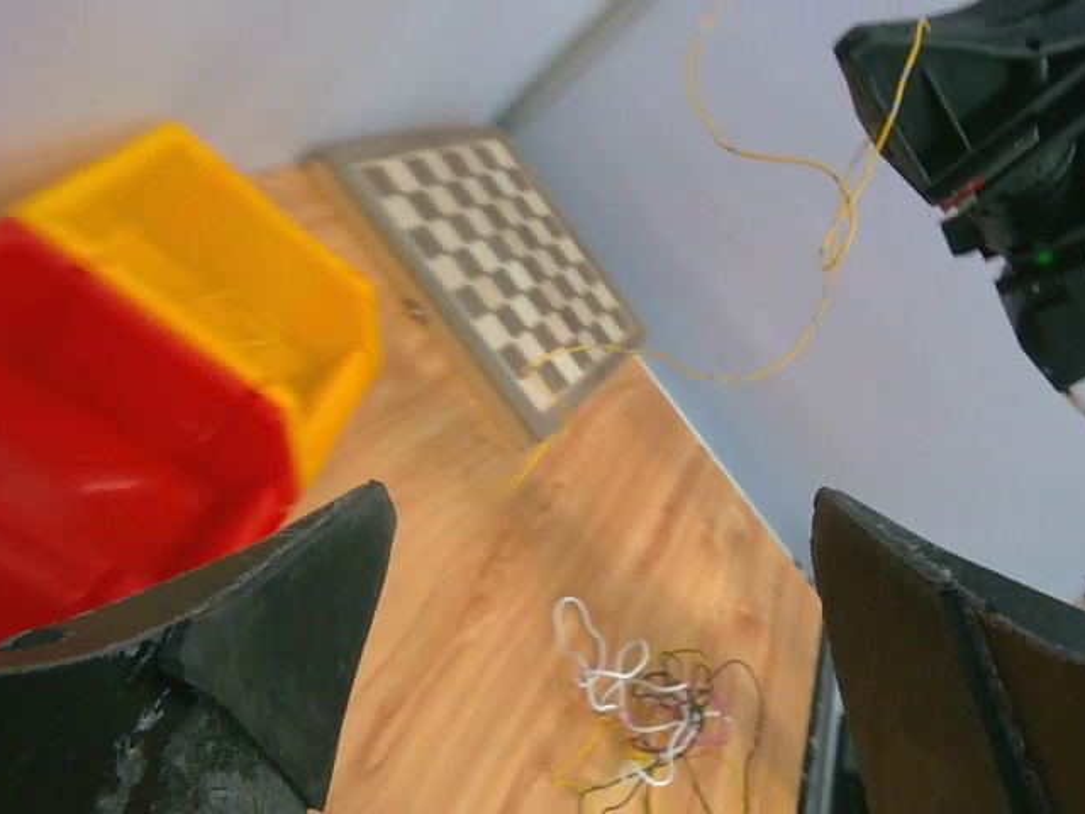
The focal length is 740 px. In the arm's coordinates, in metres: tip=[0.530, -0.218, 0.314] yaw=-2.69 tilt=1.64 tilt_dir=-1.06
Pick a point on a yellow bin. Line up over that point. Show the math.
Yellow bin: at (160, 216)
Where the gripper would land: (118, 812)
Error right in the image ≈ -0.116 m (as if seen from straight overhead; perspective puts the point's pixel right of the landing spot)
Error up in the image ≈ 0.290 m
Image right, in the arm's axes = (cos(yaw), sin(yaw)) = (cos(-2.69), sin(-2.69)) = (-0.900, -0.436)
Image up, in the arm's axes = (-sin(yaw), cos(yaw)) = (0.436, -0.900)
Move = error right × image right + error up × image up = -0.116 × (-0.900, -0.436) + 0.290 × (0.436, -0.900) = (0.231, -0.210) m
New position = tip + move = (0.530, -0.218) + (0.231, -0.210) = (0.761, -0.428) m
Distance to move = √(0.231² + (-0.210)²) = 0.312 m
Lined up before moving (within 0.02 m)? 0.312 ≥ 0.02, so no
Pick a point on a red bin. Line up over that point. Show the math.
Red bin: at (85, 458)
Where the gripper would land: (118, 812)
Error right in the image ≈ -0.081 m
Error up in the image ≈ 0.143 m
Image right, in the arm's axes = (cos(yaw), sin(yaw)) = (cos(-2.69), sin(-2.69)) = (-0.900, -0.436)
Image up, in the arm's axes = (-sin(yaw), cos(yaw)) = (0.436, -0.900)
Move = error right × image right + error up × image up = -0.081 × (-0.900, -0.436) + 0.143 × (0.436, -0.900) = (0.135, -0.093) m
New position = tip + move = (0.530, -0.218) + (0.135, -0.093) = (0.665, -0.311) m
Distance to move = √(0.135² + (-0.093)²) = 0.164 m
Lined up before moving (within 0.02 m)? 0.164 ≥ 0.02, so no
